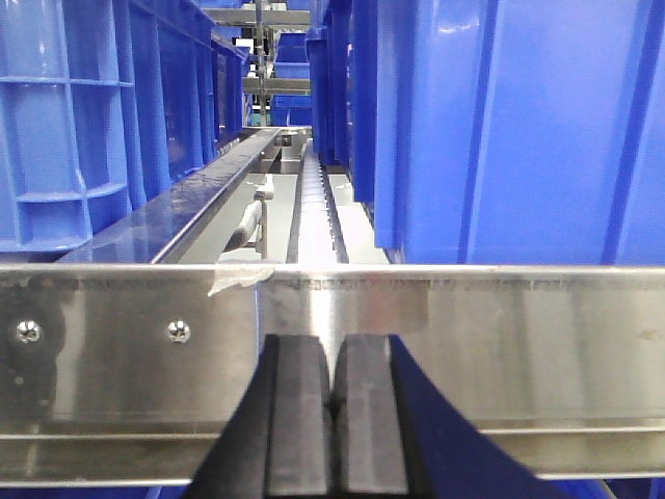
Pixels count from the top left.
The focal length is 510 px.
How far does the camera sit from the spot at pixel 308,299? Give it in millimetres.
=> 212mm
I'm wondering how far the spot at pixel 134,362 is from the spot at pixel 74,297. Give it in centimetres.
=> 3.8cm
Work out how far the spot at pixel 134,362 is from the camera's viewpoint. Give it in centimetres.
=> 20.6cm
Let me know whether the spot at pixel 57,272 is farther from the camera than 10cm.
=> yes
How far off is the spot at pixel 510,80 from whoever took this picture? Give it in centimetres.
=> 21.3cm
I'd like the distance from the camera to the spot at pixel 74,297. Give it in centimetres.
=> 21.4cm
